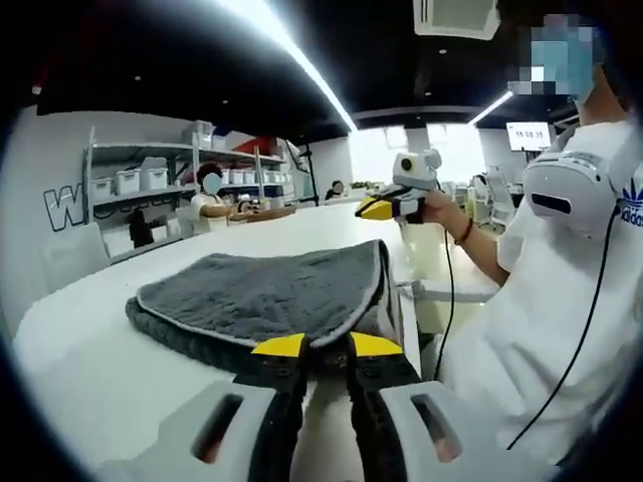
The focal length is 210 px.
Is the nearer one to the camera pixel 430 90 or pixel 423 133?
pixel 430 90

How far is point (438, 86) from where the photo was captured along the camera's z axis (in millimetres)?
3004

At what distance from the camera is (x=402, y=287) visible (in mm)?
248

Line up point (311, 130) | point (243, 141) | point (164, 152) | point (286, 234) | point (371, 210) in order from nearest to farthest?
1. point (371, 210)
2. point (286, 234)
3. point (164, 152)
4. point (243, 141)
5. point (311, 130)

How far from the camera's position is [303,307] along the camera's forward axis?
0.18 metres

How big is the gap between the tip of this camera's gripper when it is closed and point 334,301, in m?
0.06

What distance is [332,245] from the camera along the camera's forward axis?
49.6cm

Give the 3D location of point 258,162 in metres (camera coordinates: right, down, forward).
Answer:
(-1.251, -1.467, 3.652)

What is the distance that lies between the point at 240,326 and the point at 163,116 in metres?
3.75

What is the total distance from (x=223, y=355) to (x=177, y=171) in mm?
3486

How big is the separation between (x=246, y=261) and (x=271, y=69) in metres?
3.24

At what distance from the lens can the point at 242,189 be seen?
11.615 feet

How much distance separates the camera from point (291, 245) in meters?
0.55

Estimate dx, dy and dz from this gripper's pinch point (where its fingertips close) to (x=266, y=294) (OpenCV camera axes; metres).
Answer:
(-0.057, 0.005, 0.080)

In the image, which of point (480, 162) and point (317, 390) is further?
point (480, 162)

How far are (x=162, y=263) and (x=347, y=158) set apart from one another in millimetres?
5498

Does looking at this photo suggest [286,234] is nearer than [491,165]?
Yes

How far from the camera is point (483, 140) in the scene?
4377 millimetres

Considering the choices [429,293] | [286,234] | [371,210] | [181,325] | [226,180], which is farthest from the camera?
[226,180]

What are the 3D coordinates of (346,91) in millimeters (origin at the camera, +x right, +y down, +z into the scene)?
(409, -2952, 3453)

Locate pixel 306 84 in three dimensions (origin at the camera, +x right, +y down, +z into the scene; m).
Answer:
(-0.322, -2.695, 2.945)

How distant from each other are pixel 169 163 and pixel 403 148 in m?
5.38

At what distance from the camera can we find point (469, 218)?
1.192ft

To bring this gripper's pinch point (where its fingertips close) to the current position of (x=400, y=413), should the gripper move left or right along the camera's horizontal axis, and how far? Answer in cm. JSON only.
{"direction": "right", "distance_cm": 2.6}

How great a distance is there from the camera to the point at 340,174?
216.57 inches

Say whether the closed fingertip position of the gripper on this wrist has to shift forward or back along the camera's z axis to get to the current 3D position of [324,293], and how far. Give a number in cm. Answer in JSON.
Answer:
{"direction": "forward", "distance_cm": 7.2}

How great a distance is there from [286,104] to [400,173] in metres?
4.18
